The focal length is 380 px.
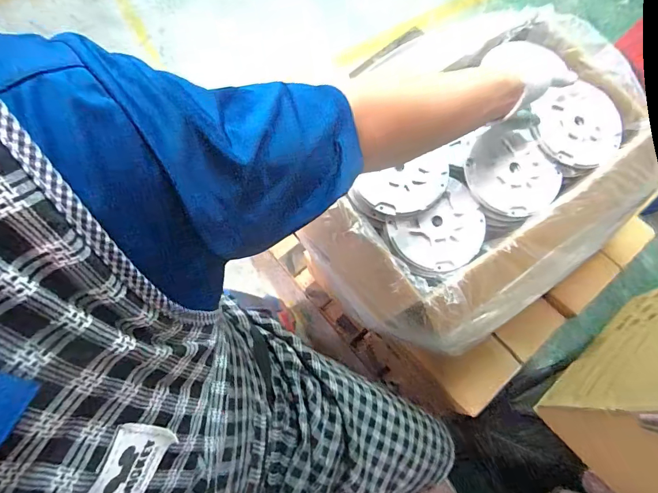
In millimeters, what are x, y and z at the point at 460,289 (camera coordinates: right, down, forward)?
(166, 54, 475)

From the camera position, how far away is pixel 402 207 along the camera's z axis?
523 millimetres

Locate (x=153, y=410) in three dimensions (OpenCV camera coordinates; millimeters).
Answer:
(-90, 84, 192)

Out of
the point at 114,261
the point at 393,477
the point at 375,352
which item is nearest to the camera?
the point at 114,261

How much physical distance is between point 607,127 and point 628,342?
1.000ft

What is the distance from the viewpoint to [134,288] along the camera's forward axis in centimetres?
16.0

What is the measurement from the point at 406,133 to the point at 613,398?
36.2cm

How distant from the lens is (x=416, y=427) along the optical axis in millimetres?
562

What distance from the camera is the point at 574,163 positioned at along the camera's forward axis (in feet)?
1.74

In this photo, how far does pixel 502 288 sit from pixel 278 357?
31.6 centimetres

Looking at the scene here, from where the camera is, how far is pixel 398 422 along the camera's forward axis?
0.54 meters

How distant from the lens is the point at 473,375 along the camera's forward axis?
66.3cm

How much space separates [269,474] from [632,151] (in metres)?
0.64

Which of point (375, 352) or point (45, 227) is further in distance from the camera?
point (375, 352)

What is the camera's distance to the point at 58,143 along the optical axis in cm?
13.9

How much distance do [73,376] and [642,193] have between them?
2.295 ft

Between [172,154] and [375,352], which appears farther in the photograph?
[375,352]

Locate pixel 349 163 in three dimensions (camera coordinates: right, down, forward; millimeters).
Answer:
(17, -69, 310)

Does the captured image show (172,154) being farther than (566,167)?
No

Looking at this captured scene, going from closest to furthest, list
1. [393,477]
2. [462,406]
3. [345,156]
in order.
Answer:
[345,156] → [393,477] → [462,406]

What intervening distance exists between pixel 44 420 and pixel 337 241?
404 mm

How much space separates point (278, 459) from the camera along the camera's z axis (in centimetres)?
43.5

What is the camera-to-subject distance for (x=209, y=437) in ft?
0.93
